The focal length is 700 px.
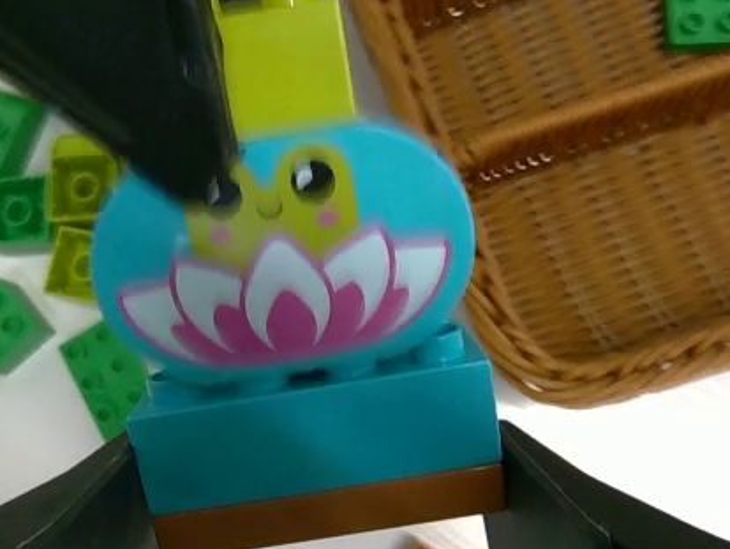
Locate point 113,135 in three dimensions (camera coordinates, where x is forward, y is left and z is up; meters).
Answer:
(0.099, 0.036, 0.020)

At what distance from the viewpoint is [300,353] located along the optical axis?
0.373 feet

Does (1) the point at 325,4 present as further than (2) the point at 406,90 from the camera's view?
No

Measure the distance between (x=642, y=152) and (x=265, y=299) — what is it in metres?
0.26

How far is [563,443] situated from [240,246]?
23.3cm

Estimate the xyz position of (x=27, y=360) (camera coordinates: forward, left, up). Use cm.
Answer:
(31.8, 16.0, -4.1)

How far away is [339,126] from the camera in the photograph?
108mm

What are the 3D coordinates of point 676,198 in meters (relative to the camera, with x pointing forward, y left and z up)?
(0.314, -0.137, 0.033)

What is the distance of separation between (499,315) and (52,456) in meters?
0.21

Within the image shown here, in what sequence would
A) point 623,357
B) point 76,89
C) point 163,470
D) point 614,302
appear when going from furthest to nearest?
point 614,302 > point 623,357 > point 163,470 > point 76,89

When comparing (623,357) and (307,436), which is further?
(623,357)

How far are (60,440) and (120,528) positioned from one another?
0.23 m

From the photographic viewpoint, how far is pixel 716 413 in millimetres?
301

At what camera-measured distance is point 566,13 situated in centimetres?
33.5

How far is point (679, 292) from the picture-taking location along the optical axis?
0.997ft

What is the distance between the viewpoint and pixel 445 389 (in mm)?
117

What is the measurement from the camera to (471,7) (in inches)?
13.01

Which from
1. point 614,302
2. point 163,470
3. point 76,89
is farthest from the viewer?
point 614,302

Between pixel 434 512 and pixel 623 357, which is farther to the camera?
pixel 623 357

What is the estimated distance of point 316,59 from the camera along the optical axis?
0.11m

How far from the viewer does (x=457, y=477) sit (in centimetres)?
12.0
